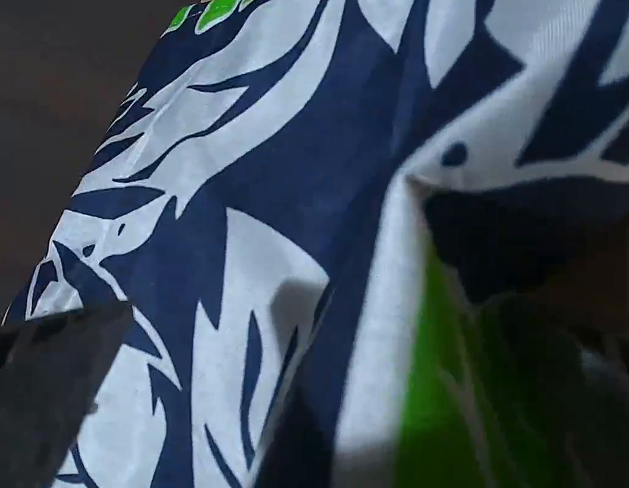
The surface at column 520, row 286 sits 4.2 inches from the camera.
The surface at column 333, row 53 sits 6.2 inches from the camera.
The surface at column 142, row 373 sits 6.8 inches from the camera.
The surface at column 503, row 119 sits 3.4 inches from the camera.
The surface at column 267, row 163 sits 6.2 inches from the camera.
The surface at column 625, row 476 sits 3.1 inches from the camera.
